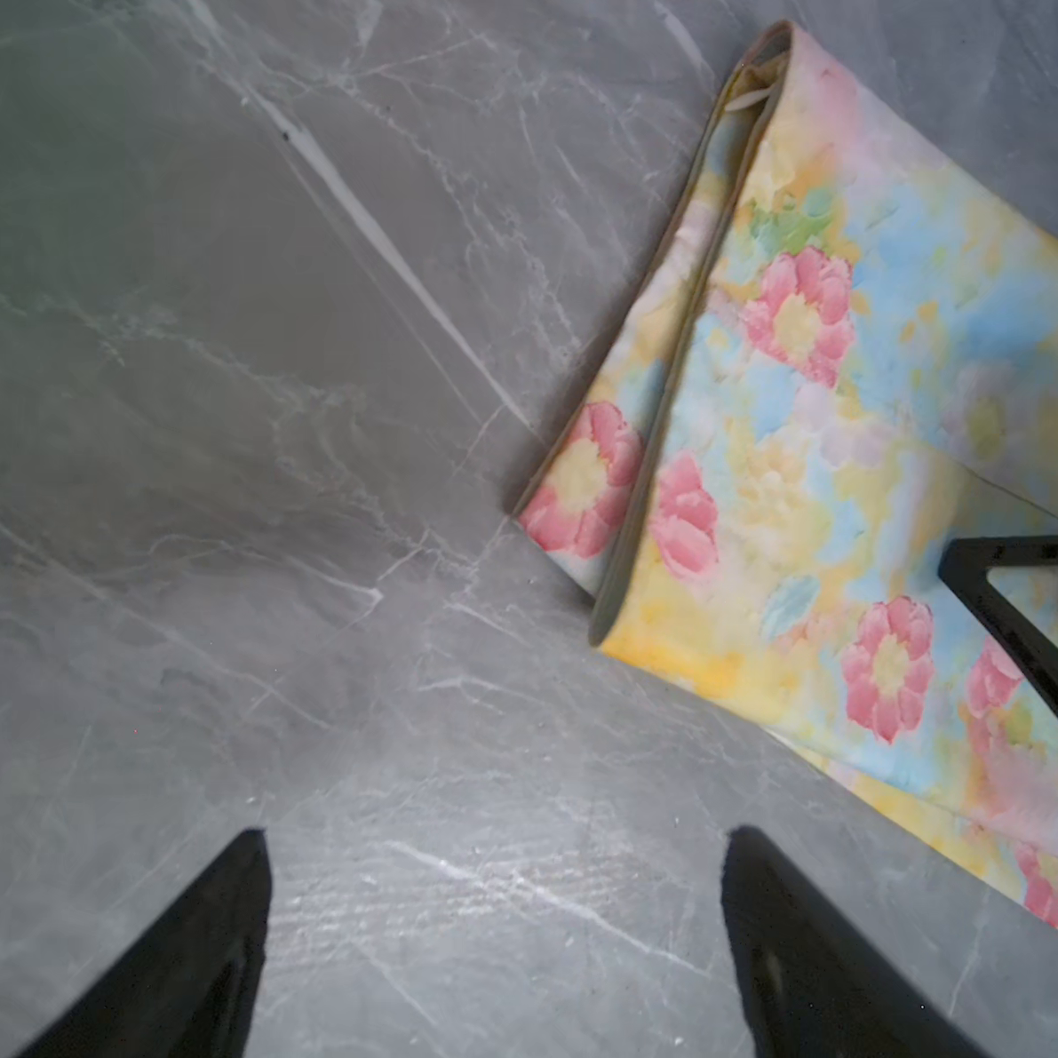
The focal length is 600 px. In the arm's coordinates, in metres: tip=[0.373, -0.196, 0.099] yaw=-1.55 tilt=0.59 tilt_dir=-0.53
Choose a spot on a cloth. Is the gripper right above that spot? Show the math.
Cloth: at (881, 379)
Going straight down, the gripper lands at: (410, 718)
Gap right in the picture ≈ 0.169 m
Gap up in the picture ≈ 0.102 m
Picture right, in the arm's axes = (cos(yaw), sin(yaw)) = (cos(-1.55), sin(-1.55)) = (0.021, -1.000)
Picture up, in the arm's axes = (-sin(yaw), cos(yaw)) = (1.000, 0.021)
Move = gap right × picture right + gap up × picture up = 0.169 × (0.021, -1.000) + 0.102 × (1.000, 0.021) = (0.106, -0.167) m
New position = tip + move = (0.373, -0.196) + (0.106, -0.167) = (0.479, -0.363) m
Length of the move = √(0.106² + (-0.167)²) = 0.198 m
Lined up (within 0.02 m)? 0.198 ≥ 0.02, so no
